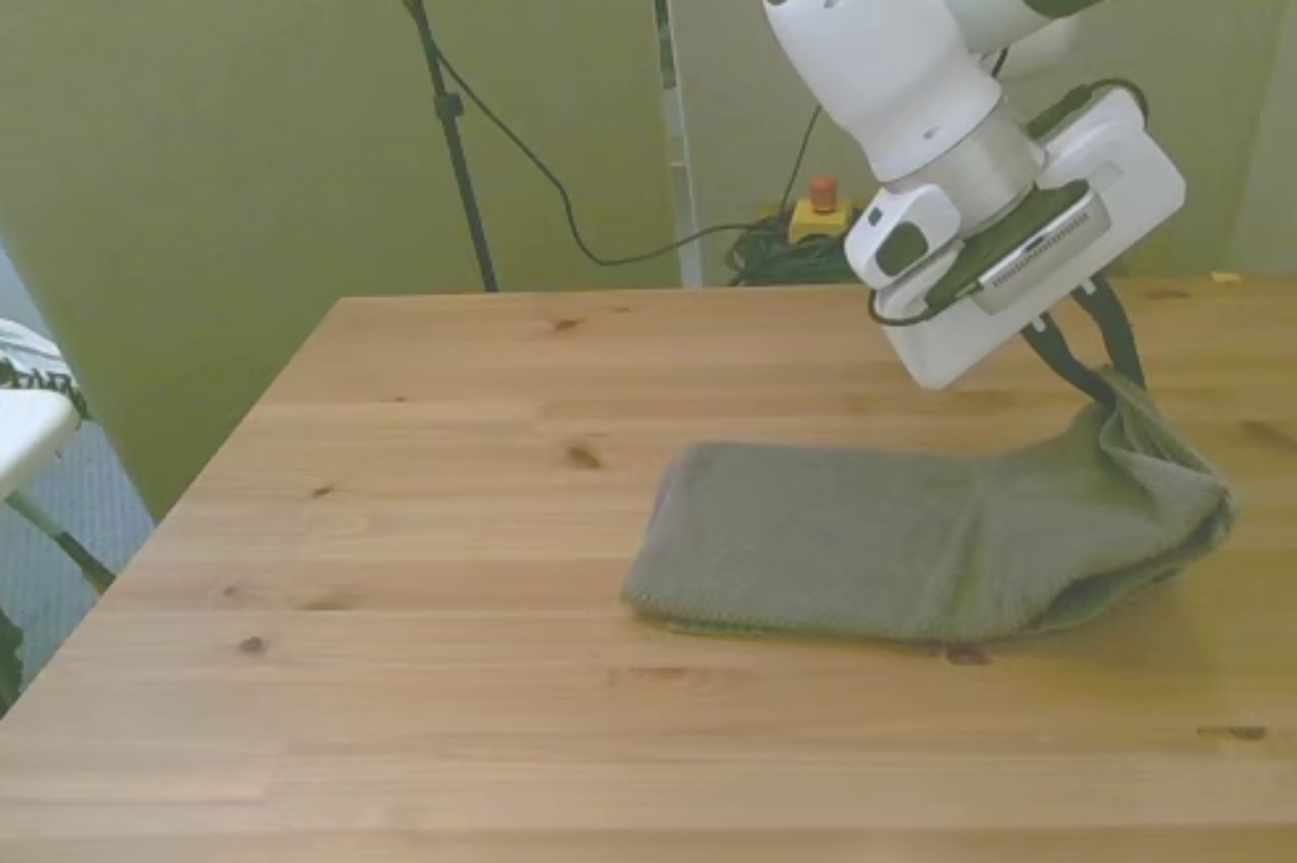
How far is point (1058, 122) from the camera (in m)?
0.61
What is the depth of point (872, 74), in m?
0.55
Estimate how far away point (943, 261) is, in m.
0.60
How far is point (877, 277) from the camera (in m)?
0.60
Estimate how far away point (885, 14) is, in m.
0.54
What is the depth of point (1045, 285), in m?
0.63
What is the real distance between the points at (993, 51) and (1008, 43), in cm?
1.1
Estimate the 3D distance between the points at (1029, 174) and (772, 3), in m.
0.17
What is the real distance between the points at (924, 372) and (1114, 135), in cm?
17.6
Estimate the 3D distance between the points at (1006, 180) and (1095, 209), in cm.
7.2
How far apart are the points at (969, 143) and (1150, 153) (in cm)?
11.9
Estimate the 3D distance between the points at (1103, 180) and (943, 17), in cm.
13.9
